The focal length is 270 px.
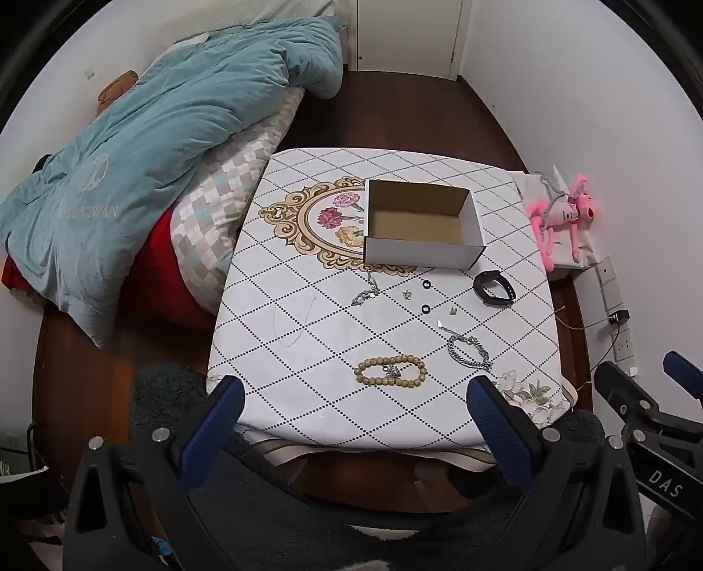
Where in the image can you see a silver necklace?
[367, 295]

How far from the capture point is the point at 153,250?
408 millimetres

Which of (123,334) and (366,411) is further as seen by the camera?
(123,334)

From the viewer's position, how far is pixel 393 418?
33.5 centimetres

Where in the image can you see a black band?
[494,287]

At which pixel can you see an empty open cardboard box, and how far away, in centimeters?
[422, 224], 45.5 centimeters

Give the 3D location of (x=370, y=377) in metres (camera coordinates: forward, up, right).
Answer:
(0.357, -0.107, 0.022)

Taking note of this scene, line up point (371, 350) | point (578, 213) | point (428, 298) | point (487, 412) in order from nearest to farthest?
point (487, 412)
point (371, 350)
point (428, 298)
point (578, 213)

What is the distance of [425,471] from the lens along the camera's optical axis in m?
0.627

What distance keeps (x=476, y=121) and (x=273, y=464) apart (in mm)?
2015

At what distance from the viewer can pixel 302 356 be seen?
1.208ft

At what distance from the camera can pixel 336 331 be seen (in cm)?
38.3

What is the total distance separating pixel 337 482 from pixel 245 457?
1.720ft

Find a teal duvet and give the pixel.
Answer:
(144, 145)

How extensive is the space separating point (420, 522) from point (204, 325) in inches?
24.75

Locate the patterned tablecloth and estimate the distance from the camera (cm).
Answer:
(307, 334), 38.1 cm

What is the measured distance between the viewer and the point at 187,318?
57.3 centimetres

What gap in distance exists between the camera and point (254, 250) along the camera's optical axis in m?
0.437

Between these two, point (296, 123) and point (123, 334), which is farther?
point (296, 123)

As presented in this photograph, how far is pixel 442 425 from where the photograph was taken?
1.076ft

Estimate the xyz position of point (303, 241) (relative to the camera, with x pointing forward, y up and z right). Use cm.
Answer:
(44.4, 9.7, -8.5)

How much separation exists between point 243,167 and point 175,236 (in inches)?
8.46

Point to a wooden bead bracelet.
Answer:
[389,371]
